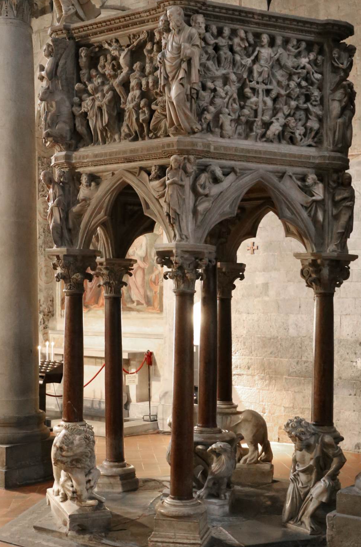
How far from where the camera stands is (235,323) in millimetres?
11968

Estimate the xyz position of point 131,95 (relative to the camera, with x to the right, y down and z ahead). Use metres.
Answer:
(-0.41, -1.48, 6.62)

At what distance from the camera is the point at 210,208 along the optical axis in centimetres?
636

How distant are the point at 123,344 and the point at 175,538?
25.4 ft

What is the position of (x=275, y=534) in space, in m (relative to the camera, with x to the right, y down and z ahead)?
(0.77, 2.12, 6.53)

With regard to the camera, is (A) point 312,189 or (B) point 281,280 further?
(B) point 281,280

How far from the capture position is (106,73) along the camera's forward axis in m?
6.84

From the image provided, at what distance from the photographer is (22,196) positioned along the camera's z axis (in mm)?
9150

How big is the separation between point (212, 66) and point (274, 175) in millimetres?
1035

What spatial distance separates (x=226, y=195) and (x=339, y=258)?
1.22 m

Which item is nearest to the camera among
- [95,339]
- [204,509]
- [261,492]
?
[204,509]

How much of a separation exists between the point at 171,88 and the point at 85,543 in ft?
12.1

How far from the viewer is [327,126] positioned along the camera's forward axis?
22.4ft

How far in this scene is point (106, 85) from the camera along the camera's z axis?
6837mm

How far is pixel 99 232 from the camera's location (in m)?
8.15

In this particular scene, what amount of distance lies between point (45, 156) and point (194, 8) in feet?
31.5

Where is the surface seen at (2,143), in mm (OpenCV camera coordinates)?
(-2039, -1484, 9099)

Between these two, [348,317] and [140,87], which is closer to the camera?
[140,87]

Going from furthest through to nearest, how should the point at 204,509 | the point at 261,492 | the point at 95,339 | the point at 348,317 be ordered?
1. the point at 95,339
2. the point at 348,317
3. the point at 261,492
4. the point at 204,509

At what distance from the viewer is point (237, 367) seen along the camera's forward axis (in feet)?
39.2

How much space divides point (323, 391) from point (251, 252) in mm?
4755

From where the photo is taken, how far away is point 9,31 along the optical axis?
9.16 metres

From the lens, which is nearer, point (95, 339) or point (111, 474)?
point (111, 474)
